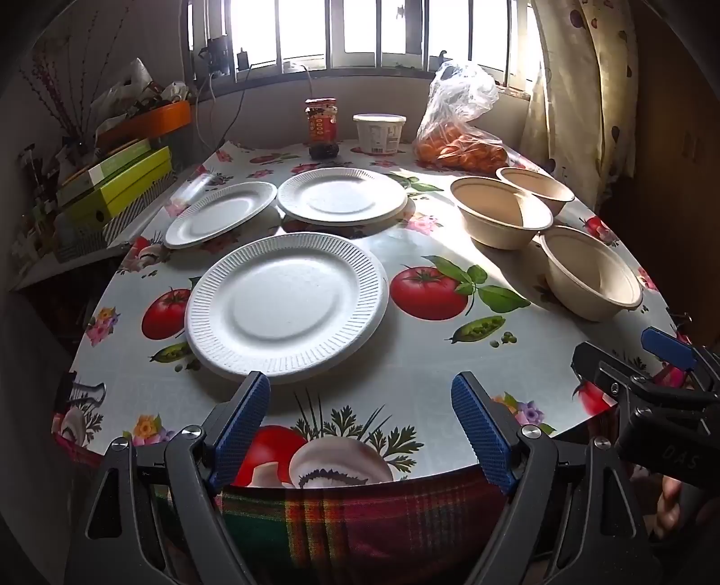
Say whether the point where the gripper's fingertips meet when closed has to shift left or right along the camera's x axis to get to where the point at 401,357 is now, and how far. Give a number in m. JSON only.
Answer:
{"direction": "right", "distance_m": 0.030}

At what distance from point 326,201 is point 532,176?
35.0cm

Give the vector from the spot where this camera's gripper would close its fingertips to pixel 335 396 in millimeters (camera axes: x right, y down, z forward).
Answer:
(-14, 25, 37)

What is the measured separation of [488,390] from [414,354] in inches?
2.30

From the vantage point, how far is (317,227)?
314mm

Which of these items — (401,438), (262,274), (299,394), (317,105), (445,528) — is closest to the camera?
(445,528)

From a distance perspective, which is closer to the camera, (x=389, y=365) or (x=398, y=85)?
(x=389, y=365)

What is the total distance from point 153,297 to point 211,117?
0.673 m

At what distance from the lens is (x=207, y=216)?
0.357m

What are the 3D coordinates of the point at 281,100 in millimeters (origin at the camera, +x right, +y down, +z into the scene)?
(-215, -568, 604)

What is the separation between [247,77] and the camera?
1.790 ft

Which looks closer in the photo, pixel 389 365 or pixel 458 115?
pixel 389 365

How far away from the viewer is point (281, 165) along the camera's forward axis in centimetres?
51.8

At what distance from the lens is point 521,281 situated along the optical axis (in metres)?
0.243

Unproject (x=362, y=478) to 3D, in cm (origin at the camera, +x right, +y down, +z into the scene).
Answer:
(0.2, 9.6, 12.9)

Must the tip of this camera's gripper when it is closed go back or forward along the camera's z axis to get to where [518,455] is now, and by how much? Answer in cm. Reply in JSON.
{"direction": "back", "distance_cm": 6.8}

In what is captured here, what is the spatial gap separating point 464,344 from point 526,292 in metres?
0.101

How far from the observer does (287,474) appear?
130 mm

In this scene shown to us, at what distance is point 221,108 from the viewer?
58.1 centimetres

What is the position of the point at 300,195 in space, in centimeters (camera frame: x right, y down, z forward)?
(-8.0, -14.9, 35.9)

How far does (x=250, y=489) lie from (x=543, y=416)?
0.621 feet

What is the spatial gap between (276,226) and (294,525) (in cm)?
31.0

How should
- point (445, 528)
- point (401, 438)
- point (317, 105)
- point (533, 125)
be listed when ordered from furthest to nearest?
1. point (533, 125)
2. point (317, 105)
3. point (401, 438)
4. point (445, 528)

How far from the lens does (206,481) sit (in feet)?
0.179

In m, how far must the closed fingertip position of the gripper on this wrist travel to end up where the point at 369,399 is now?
0.045

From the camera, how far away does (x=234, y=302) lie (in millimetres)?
227

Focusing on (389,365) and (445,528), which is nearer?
(445,528)
